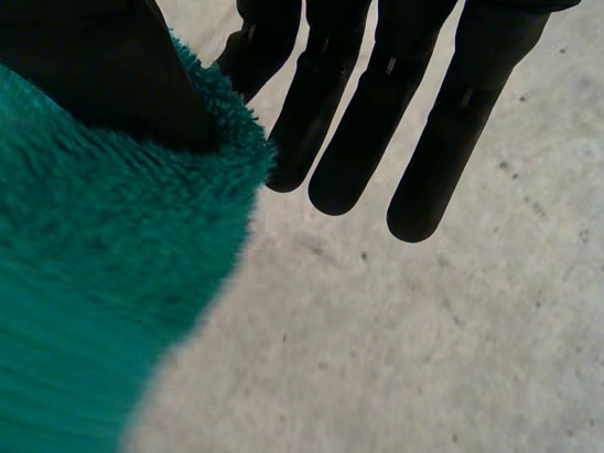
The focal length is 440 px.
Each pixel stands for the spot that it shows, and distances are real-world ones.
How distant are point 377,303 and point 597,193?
384 millimetres

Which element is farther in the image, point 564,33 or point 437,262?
point 564,33

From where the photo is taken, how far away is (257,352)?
1.731 feet

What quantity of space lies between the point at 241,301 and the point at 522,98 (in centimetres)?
53.3

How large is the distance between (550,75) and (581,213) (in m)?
0.231

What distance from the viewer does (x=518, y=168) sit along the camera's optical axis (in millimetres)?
655

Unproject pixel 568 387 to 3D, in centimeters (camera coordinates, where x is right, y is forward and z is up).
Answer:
(34.2, 57.1, -20.7)

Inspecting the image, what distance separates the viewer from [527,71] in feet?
2.318

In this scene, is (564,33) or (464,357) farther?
(564,33)

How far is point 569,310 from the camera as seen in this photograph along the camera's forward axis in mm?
602

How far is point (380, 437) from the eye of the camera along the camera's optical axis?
520mm

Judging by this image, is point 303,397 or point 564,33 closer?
point 303,397

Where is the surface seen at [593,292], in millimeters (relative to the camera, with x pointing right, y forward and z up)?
(401, 615, -91)

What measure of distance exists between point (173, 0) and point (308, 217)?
1.281ft

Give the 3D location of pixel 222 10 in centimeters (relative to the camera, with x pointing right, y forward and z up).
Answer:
(-12.0, 64.6, 32.5)

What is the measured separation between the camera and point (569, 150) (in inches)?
26.57

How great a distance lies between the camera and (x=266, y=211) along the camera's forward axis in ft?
1.910

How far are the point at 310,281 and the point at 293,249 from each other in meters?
0.047

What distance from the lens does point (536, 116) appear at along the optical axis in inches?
26.95

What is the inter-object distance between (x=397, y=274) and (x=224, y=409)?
0.275 metres

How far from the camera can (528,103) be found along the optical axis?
0.690 m
